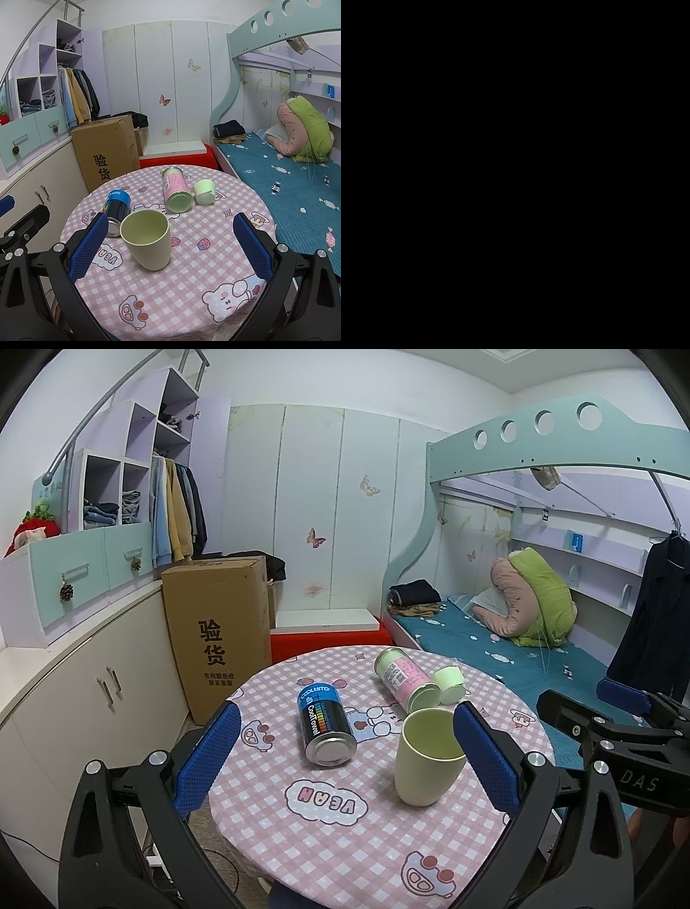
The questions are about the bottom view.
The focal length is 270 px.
Do you know how wide the dark blue can near column 326, row 724 is in cm? No need to be exact.
6 cm
In three-dimensional space, how far apart are the bunk bed near column 494, row 642 and the pink checked cloth near column 345, row 831 in cm? No need to be exact.
147 cm
